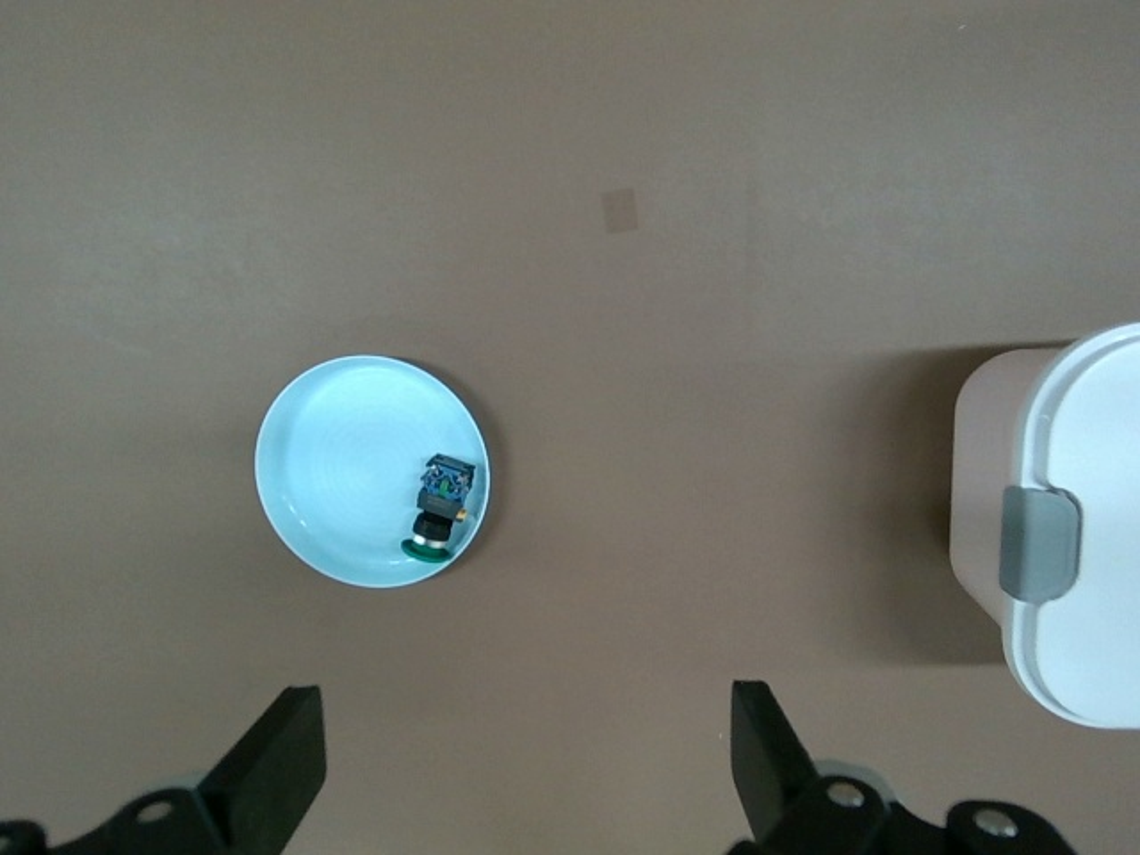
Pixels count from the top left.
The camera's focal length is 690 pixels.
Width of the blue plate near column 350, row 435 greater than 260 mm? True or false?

False.

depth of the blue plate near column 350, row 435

~0.546 m.

